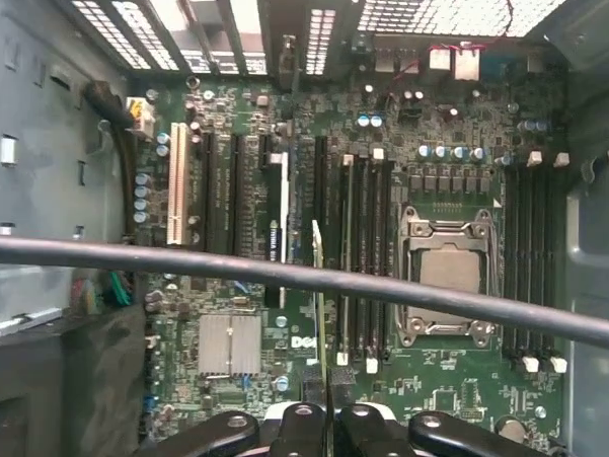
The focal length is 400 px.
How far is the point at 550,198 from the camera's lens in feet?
0.982

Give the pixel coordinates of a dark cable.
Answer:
[182, 265]

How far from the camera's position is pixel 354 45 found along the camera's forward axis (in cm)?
27.6

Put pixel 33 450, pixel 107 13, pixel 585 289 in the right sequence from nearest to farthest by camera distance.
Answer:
pixel 33 450
pixel 107 13
pixel 585 289

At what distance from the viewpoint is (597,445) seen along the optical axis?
0.269 m

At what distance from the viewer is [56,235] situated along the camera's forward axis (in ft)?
0.693

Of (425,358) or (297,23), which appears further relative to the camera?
(425,358)

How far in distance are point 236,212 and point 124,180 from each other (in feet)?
0.277

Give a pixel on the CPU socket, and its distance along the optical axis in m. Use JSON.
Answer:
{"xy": [450, 275], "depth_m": 0.292}

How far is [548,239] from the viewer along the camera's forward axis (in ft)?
0.978

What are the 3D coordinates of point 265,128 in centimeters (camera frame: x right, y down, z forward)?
(-2.9, -7.4, 29.8)

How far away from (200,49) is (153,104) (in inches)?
2.53

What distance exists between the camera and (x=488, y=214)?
0.300m

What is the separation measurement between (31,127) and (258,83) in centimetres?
15.8

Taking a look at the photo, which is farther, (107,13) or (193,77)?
(193,77)

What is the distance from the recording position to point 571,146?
0.985 ft

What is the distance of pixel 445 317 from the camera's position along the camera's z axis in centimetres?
29.1

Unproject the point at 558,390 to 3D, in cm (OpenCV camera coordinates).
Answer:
(19.1, 12.2, 29.9)

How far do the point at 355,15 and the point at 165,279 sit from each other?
0.219m
